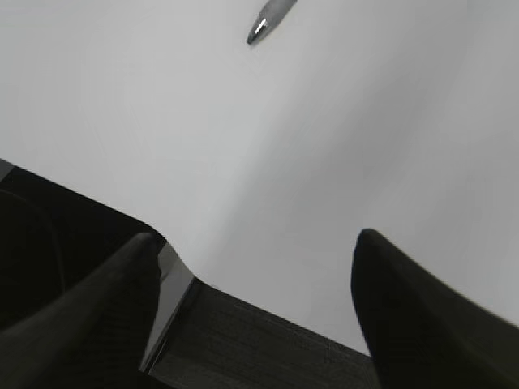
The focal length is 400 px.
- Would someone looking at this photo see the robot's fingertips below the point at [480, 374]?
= no
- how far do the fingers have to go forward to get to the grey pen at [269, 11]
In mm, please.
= 135
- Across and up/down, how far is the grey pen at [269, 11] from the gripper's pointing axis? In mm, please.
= right 10, up 66
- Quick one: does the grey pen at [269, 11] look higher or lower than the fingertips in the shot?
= higher
